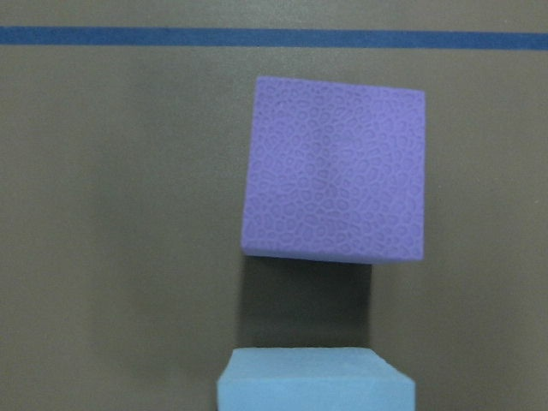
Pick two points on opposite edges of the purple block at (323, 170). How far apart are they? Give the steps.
Actual size ≈ 6.1 cm
Endpoints: (248, 165), (424, 178)
Size in the image = √((424 − 248)² + (178 − 165)²) = 176 px
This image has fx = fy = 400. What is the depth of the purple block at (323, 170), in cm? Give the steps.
Depth = focal length × actual size / size in the image = 400 × 6.1 / 176 = 13.9 cm
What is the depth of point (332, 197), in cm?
13.5
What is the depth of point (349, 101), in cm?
14.1
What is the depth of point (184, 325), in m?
0.18
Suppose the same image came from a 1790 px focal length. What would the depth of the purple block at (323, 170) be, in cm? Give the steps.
Depth = focal length × actual size / size in the image = 1790 × 6.1 / 176 = 62.0 cm
